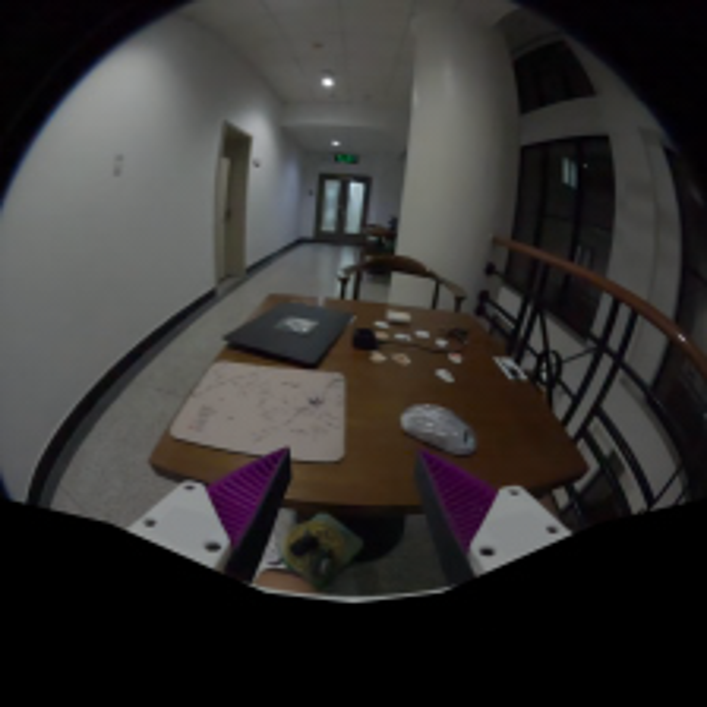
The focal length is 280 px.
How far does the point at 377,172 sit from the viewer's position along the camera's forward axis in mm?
5937

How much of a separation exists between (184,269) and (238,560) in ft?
9.157

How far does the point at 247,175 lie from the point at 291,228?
315.2 cm

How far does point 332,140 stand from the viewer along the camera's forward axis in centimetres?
457.9

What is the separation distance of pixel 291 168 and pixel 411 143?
443.7 cm

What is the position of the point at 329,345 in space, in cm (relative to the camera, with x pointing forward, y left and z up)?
(61.1, 5.4, 1.5)

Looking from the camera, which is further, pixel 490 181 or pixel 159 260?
pixel 159 260

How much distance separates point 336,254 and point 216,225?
12.167 ft

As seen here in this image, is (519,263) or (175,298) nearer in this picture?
(175,298)

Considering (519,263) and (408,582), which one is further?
(519,263)

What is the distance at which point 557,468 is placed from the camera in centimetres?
33.1

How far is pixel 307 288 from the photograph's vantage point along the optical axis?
3.570 metres

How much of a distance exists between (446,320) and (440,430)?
558 mm

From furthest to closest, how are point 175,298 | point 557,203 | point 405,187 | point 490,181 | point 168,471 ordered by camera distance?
point 557,203 > point 175,298 > point 405,187 > point 490,181 > point 168,471

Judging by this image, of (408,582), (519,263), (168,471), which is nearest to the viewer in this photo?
(168,471)

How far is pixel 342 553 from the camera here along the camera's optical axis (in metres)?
0.799

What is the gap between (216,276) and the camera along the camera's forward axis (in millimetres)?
2899

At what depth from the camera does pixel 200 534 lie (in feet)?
0.217

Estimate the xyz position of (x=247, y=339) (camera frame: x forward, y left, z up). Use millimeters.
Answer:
(578, 234, 29)

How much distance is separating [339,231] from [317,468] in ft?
24.000

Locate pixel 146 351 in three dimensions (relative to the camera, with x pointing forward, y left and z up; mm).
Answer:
(1795, 1705, 5)

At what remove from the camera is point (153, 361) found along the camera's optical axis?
171.9 centimetres

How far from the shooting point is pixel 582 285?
332.9 centimetres
